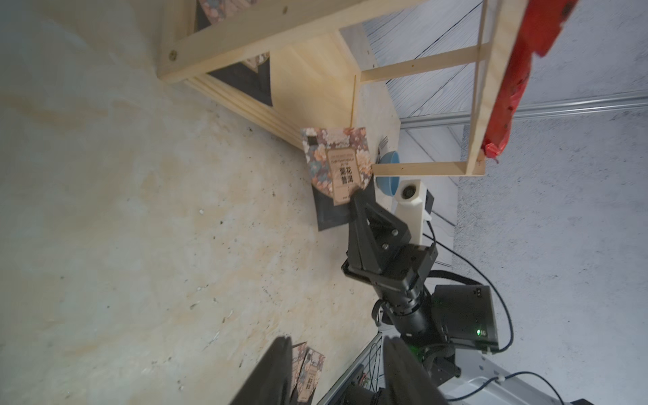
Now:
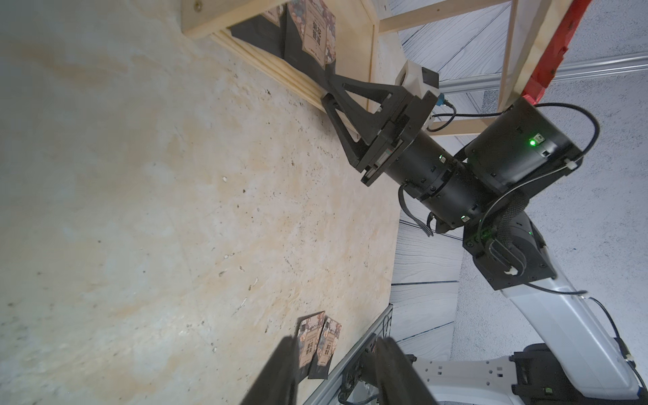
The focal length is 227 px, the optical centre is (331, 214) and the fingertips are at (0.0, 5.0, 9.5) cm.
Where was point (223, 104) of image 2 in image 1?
[203, 142]
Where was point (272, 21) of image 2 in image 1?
[252, 68]
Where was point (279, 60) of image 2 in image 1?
[260, 104]
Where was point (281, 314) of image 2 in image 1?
[257, 347]
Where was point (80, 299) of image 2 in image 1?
[34, 338]
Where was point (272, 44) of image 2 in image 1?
[253, 90]
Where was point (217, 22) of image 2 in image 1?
[191, 69]
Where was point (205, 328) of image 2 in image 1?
[172, 365]
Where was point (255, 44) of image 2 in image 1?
[236, 89]
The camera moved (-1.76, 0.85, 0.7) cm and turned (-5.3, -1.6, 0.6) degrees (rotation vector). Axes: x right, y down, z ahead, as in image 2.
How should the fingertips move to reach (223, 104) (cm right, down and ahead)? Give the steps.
In image 1: (203, 142)
Lens distortion: small
With the camera's turn undone = (203, 142) rotated by (5.3, 1.6, -0.6) degrees = (206, 121)
Shift in x = 206 − 223 = -17 px
Pixels from centre = 206 − 331 = -125 px
Depth = (focal length × move right − pixels from centre × move ahead) / shift = (227 × (-1.76) − (-125) × 0.7) / (-17) = (-399.52 − (-87.5)) / (-17) = -312.02 / (-17) = 18.4 cm
Right of the camera ≈ -8.8 cm
Down from the camera ≈ -8.4 cm
From the fingertips = (right, down, depth) − fingertips = (-8.8, -8.4, 18.4) − (0.0, 5.0, 9.5) = (-8.8, -13.4, 8.9) cm
Would the fingertips close on that exact spot? no
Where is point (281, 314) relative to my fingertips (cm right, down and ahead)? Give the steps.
In image 1: (257, 347)
Lens distortion: small
With the camera's turn undone = (257, 347) rotated by (5.3, 1.6, -0.6) degrees = (268, 320)
Shift in x = 268 − 281 = -13 px
Pixels from centre = 268 − 331 = -63 px
Depth = (focal length × move right − pixels from centre × move ahead) / shift = (227 × (-1.76) − (-63) × 0.7) / (-13) = (-399.52 − (-44.1)) / (-13) = -355.42 / (-13) = 27.3 cm
Right of the camera ≈ -6.1 cm
Down from the camera ≈ 11.3 cm
From the fingertips = (right, down, depth) − fingertips = (-6.1, 11.3, 27.3) − (0.0, 5.0, 9.5) = (-6.1, 6.3, 17.8) cm
Would the fingertips close on that exact spot? no
